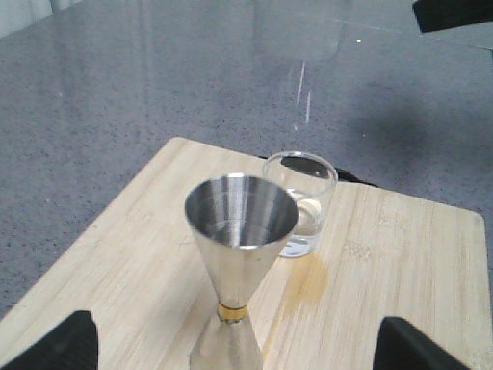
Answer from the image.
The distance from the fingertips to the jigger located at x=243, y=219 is 99 millimeters.
